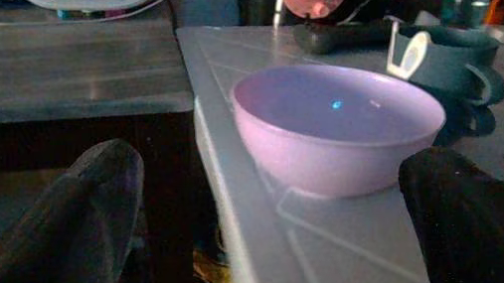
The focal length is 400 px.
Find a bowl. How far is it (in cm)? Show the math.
Position in the image: (318, 147)
Endpoints: (239, 131), (437, 131)
Size in the image = 437 - 239 = 198 px
Real size ≈ 11.1 cm
Distance = focal length · real size / size in the image = 400 · 11.1 / 198 = 22.4 cm
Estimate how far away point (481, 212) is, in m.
0.070
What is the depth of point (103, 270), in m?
0.077
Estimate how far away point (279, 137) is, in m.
0.213
